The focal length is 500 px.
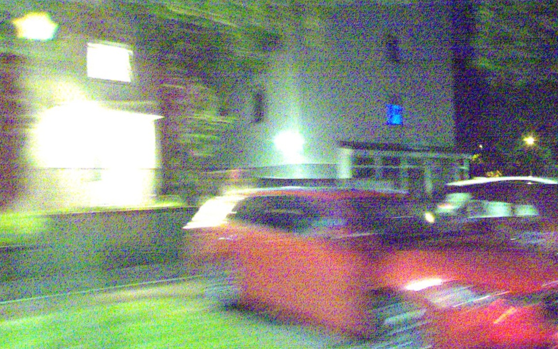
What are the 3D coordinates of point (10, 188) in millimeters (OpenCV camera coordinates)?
(-5968, 310, 11583)

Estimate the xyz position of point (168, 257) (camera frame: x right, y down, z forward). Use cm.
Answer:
(-221, 163, 1031)

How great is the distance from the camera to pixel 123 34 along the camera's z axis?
3.86 metres

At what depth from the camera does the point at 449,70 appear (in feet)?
81.6

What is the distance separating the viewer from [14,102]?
11727 millimetres

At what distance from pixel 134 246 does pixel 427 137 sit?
1710 centimetres

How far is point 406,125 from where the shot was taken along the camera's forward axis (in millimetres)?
22624

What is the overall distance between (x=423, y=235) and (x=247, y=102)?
17.3m

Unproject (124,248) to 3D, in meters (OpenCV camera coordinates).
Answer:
(-2.92, 1.36, 9.77)

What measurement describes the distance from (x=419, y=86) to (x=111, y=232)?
17.5 metres

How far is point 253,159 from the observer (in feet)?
68.6

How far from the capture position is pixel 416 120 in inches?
907

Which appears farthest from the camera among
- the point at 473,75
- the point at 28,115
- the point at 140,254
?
the point at 473,75

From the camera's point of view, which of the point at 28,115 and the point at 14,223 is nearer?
the point at 14,223

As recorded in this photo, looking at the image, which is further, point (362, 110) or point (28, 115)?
point (362, 110)

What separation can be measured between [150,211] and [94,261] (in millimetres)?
1368

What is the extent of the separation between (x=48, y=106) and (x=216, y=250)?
920 centimetres

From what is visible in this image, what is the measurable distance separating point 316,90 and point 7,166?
36.7ft

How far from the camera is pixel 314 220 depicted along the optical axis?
17.7ft

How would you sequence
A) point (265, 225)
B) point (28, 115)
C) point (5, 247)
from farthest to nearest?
point (28, 115)
point (5, 247)
point (265, 225)

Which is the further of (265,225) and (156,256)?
(156,256)

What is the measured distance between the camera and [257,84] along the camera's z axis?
67.8 feet

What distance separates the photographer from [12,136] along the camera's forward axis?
11.4 meters
